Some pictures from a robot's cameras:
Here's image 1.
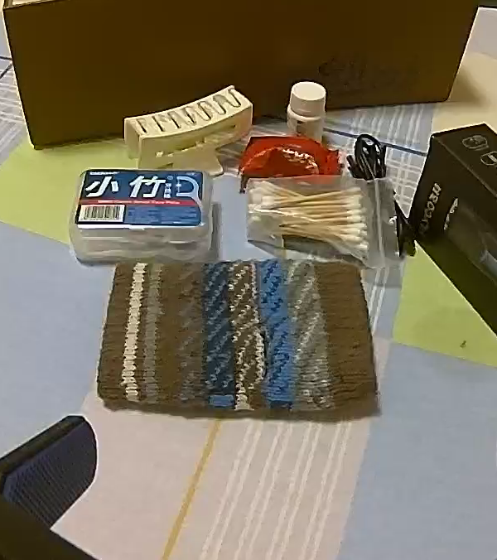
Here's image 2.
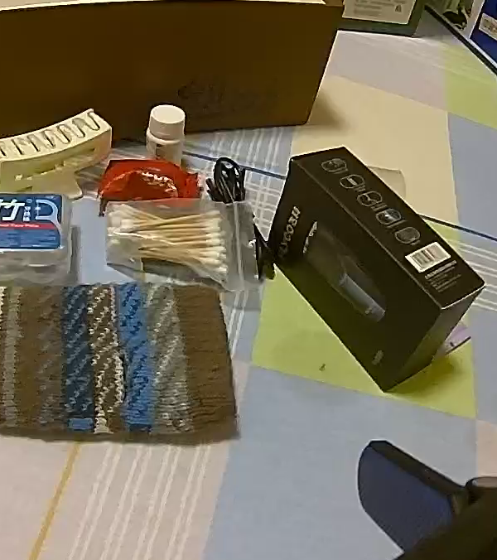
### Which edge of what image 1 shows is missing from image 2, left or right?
Left.

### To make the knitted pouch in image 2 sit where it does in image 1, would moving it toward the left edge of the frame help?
No.

